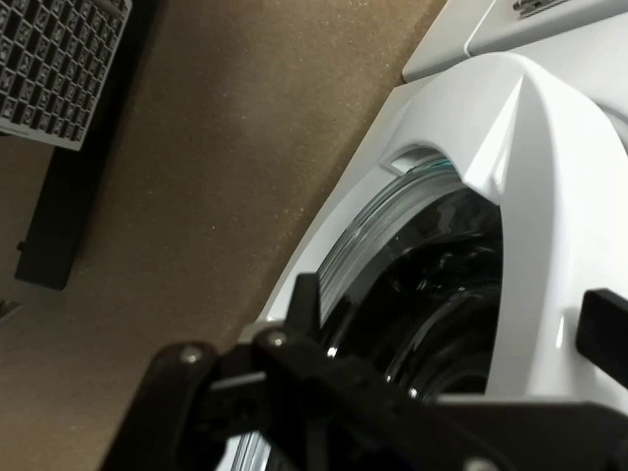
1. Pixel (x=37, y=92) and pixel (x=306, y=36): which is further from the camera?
The more distant is pixel (x=306, y=36).
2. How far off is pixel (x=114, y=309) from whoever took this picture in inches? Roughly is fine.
About 35 in from the camera.
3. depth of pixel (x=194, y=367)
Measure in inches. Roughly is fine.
Somewhere near 4 in.
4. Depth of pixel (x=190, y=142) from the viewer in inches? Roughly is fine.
About 33 in from the camera.
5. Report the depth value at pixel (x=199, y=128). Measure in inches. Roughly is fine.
I'd say 33 in.
